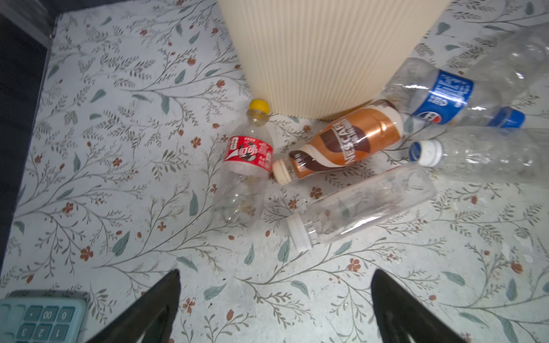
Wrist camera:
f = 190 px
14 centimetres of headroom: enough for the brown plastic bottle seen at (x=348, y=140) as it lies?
yes
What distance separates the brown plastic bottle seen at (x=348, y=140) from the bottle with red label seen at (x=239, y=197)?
14.1 centimetres
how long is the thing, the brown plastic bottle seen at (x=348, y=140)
16.3 centimetres
